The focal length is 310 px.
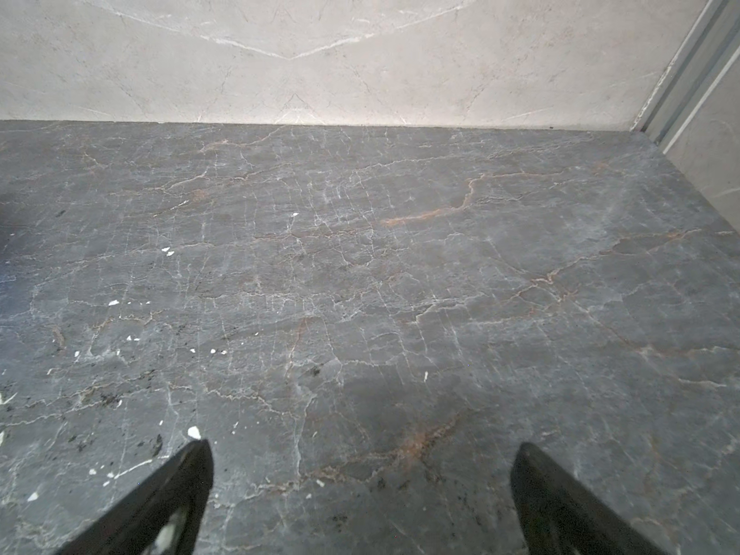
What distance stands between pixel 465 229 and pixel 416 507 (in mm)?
189

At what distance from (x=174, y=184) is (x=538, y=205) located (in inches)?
13.78

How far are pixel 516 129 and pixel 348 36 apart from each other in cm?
21.7

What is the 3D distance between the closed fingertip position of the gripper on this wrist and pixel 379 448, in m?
0.078

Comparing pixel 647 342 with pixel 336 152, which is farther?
pixel 336 152

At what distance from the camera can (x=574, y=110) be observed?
0.376 metres

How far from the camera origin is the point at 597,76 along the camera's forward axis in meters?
0.352

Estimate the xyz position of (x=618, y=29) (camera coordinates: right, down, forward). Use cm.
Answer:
(25.9, -24.2, 32.4)

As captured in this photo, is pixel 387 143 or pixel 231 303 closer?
pixel 231 303

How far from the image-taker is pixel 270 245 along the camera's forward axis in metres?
0.255

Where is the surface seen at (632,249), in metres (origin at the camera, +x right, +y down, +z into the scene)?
(0.205, -0.021, 0.245)

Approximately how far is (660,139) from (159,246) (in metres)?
0.545

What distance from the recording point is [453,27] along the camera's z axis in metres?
0.333

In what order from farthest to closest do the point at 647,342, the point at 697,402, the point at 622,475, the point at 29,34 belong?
the point at 29,34 → the point at 647,342 → the point at 697,402 → the point at 622,475

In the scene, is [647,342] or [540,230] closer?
[647,342]

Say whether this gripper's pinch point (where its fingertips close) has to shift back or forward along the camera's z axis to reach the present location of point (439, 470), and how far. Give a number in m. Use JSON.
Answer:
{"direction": "forward", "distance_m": 0.063}

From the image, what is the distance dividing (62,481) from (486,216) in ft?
1.043

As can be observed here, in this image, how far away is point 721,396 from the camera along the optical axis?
0.581 feet

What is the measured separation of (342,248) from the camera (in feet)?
0.823

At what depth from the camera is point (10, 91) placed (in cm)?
41.2

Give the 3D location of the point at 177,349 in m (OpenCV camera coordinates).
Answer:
(-0.124, 0.044, 0.200)

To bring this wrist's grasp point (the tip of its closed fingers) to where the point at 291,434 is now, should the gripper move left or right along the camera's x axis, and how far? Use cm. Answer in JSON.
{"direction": "left", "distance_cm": 4.0}

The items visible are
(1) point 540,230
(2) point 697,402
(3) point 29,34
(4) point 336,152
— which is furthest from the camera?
(3) point 29,34

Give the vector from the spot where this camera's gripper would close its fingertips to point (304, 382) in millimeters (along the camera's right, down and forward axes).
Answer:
(-37, 9, 91)

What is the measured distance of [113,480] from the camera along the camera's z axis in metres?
0.157

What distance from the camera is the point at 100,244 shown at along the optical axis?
0.260 metres

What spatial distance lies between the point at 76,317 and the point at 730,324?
44.1cm
